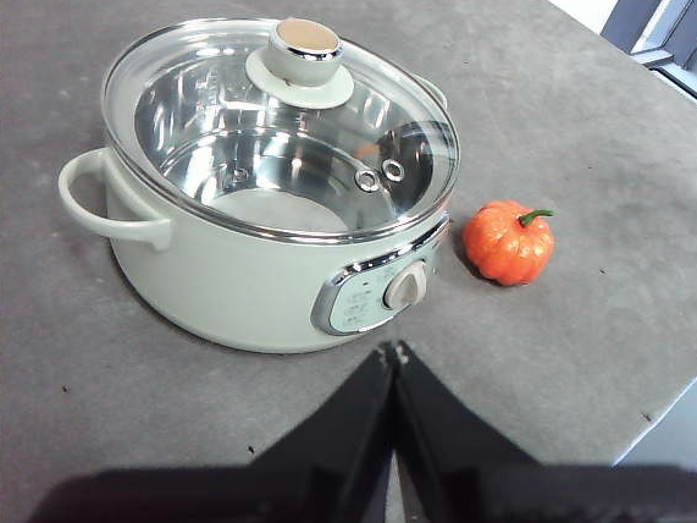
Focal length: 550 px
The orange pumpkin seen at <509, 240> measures 8.0 cm across.
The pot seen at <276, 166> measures 23.5 cm across.
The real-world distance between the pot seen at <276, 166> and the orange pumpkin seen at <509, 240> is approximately 22.0 cm.
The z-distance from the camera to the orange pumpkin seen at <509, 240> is 49.0 cm.
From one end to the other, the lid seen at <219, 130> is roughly 24.8 cm.
